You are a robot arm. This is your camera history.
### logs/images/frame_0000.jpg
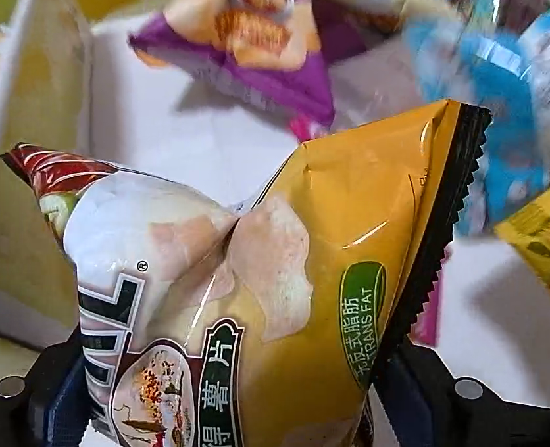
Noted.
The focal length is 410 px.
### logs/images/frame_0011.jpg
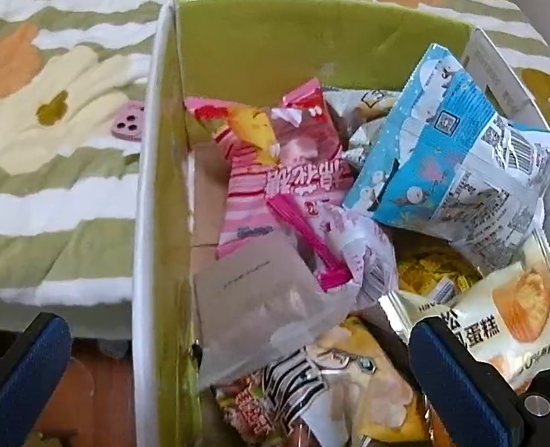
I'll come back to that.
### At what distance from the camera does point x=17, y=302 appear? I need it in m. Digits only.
0.454

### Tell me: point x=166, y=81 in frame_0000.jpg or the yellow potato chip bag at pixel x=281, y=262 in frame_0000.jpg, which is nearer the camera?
yellow potato chip bag at pixel x=281, y=262 in frame_0000.jpg

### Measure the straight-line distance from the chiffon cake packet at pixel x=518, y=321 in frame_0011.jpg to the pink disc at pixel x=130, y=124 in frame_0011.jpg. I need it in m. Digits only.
0.571

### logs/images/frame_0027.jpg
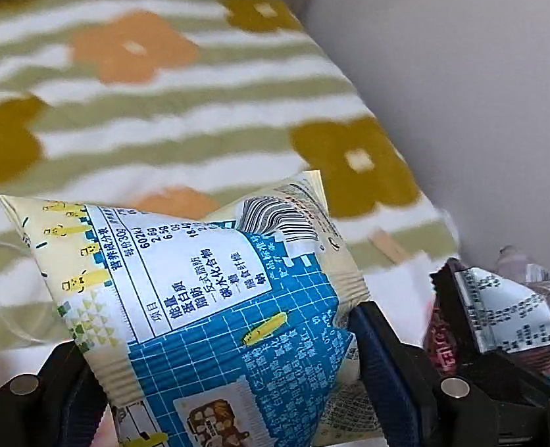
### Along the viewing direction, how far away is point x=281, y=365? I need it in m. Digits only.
0.097

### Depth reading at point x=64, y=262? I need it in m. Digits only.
0.083

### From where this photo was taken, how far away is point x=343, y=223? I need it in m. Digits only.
0.766

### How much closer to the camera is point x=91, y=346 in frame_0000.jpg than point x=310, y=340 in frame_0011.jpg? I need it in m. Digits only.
0.133

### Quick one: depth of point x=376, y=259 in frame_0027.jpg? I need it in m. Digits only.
0.738

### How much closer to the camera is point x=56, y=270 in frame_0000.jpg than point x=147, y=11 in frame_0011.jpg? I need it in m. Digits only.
0.566

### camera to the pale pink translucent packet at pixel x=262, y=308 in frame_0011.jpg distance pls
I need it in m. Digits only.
0.216

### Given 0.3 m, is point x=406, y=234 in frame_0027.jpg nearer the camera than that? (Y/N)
N.

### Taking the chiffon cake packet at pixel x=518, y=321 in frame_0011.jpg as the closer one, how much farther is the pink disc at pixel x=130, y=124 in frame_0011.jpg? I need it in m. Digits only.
0.392

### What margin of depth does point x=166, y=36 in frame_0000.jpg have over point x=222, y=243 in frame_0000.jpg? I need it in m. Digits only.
0.138

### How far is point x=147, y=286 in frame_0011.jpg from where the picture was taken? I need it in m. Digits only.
0.157

